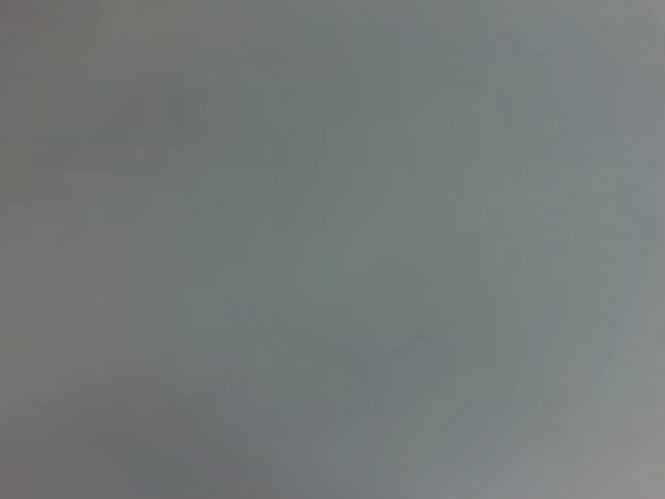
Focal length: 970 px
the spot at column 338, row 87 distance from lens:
21.0cm
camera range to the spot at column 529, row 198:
20.1cm
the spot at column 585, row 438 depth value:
19.3cm
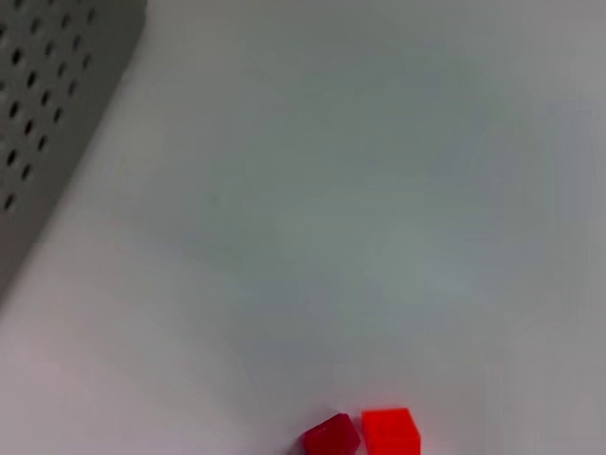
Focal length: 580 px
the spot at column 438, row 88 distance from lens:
23.2cm
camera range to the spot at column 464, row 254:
21.3cm
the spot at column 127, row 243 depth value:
20.7cm
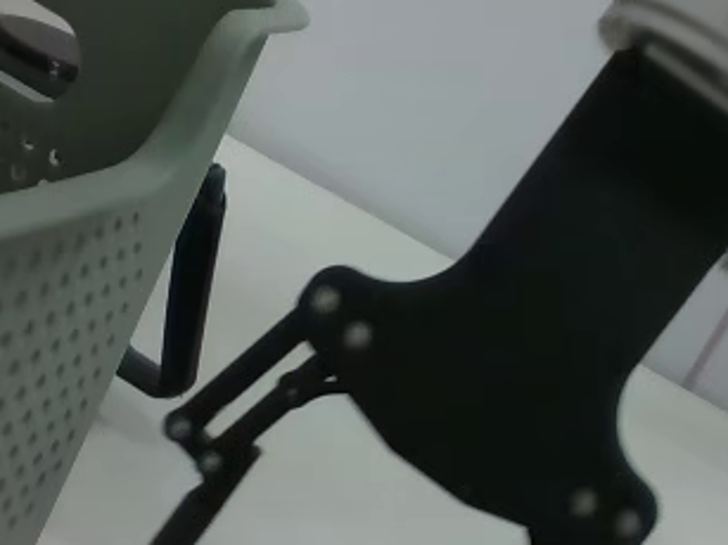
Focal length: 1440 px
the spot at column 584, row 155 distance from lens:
29.0cm
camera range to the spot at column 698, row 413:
88.8cm
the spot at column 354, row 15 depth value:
97.5cm
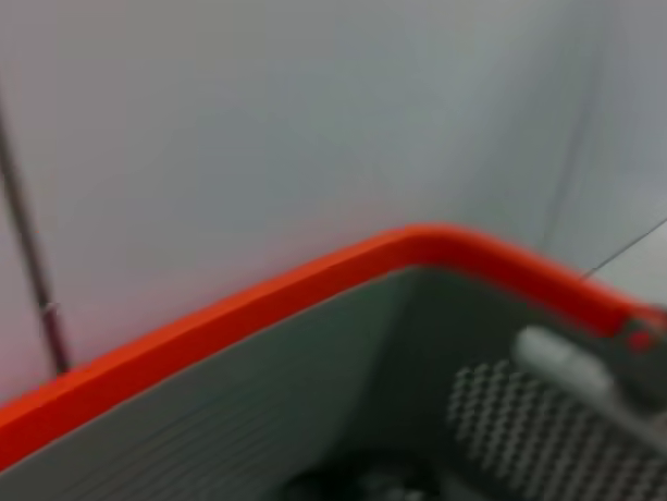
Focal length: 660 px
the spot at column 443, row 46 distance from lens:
33.9cm
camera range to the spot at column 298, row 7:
26.7cm
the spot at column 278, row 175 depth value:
30.4cm
